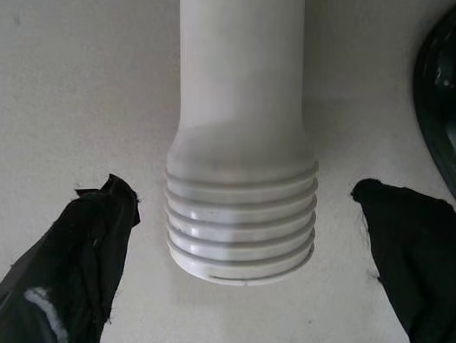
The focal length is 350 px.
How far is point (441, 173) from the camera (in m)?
0.12
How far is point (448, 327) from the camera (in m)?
0.06
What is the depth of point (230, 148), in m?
0.09
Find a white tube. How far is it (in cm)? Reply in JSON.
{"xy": [241, 165], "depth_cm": 9.0}
